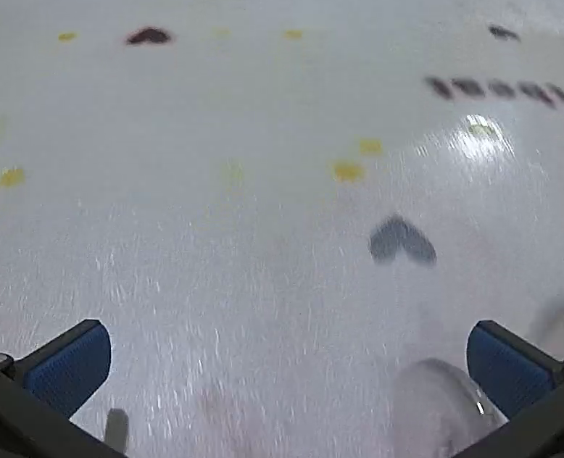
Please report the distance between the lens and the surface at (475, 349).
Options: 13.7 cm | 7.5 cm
13.7 cm

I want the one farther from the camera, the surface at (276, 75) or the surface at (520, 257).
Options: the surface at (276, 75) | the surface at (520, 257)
the surface at (276, 75)

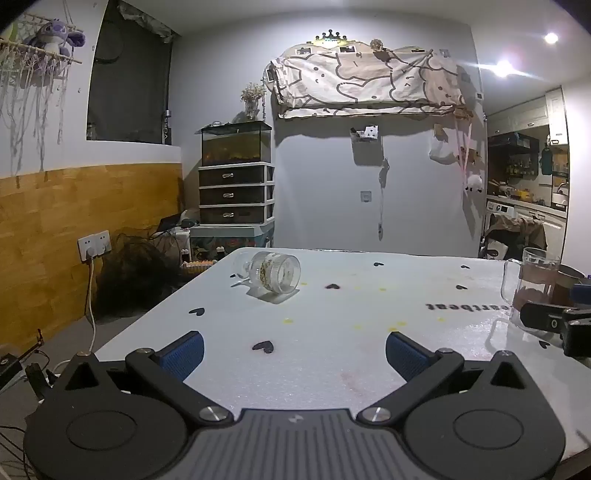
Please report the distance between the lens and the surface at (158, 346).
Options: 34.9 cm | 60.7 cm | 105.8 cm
34.9 cm

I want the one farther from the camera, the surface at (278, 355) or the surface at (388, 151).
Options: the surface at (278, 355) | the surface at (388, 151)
the surface at (388, 151)

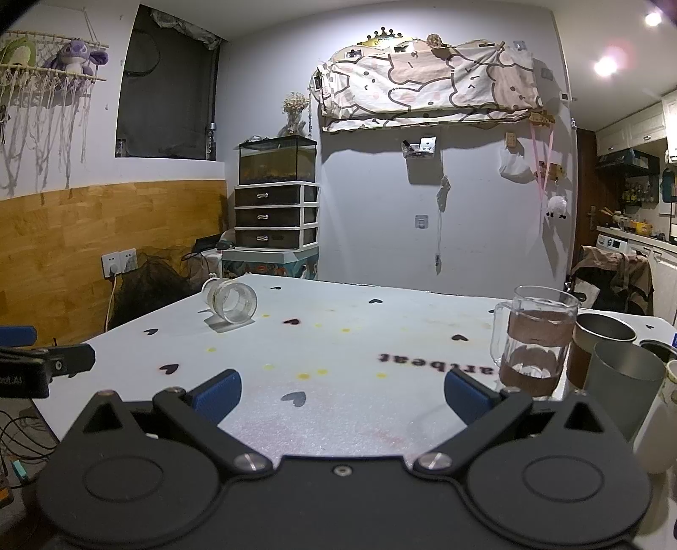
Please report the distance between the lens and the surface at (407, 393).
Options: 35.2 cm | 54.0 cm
35.2 cm

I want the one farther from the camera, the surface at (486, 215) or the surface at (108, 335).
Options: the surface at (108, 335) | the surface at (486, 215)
the surface at (486, 215)

